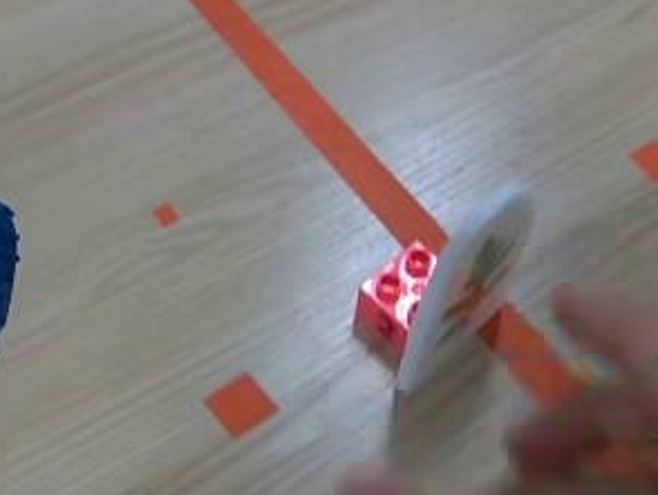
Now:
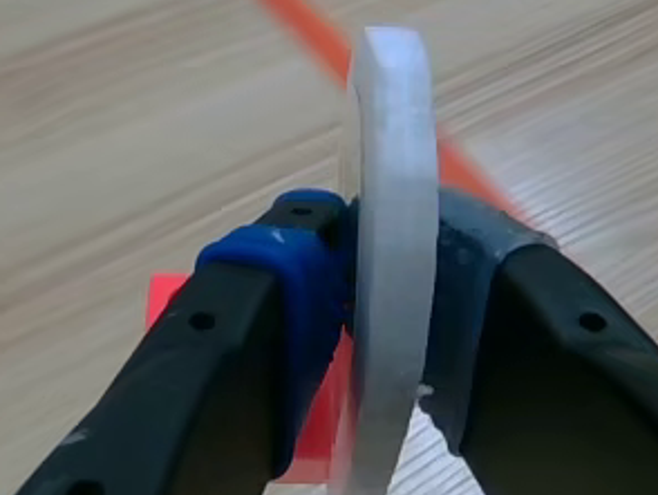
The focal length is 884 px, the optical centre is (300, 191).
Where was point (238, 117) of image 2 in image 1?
[89, 20]
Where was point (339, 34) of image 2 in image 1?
out of view
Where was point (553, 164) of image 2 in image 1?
[361, 59]
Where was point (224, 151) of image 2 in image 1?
[75, 49]
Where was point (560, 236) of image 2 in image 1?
[358, 119]
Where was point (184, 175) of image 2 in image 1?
[38, 70]
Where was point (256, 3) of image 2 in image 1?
out of view
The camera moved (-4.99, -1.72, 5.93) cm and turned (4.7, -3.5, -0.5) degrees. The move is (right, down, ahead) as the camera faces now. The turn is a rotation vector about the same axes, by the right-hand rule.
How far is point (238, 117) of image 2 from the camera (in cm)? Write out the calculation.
Same point in image 1: (89, 20)
Lens distortion: small
Corrected for the turn = (89, 20) rotated by (-4.7, 3.5, 0.5) degrees = (149, 94)
Parallax in x = 149 - 238 = -89 px
Pixels from centre = 149 - 300 = -151 px
Depth = (focal length * move right - pixels from centre * move ahead) / parallax = (884 * (-4.99) - (-151) * 5.93) / (-89) = (-4411.16 - (-895.43)) / (-89) = -3515.73 / (-89) = 39.5 cm
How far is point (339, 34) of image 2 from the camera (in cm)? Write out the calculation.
Same point in image 1: out of view, so can't triangulate
Depth ≈ 42.5 cm
